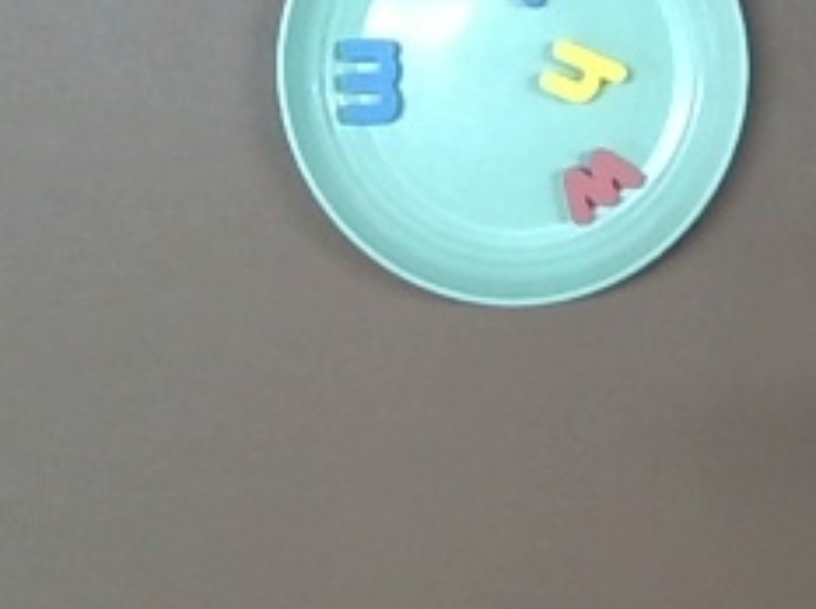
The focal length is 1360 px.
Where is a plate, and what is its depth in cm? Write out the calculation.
Position in the image: (509, 47)
Endpoints: (278, 66), (747, 66)
Apparent size = 747 - 278 = 469 px
Physical size ≈ 19.9 cm
Distance = focal length · physical size / apparent size = 1360 · 19.9 / 469 = 57.7 cm
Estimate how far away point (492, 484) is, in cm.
62.8
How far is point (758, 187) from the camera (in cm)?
60.8
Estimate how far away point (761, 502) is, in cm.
63.0
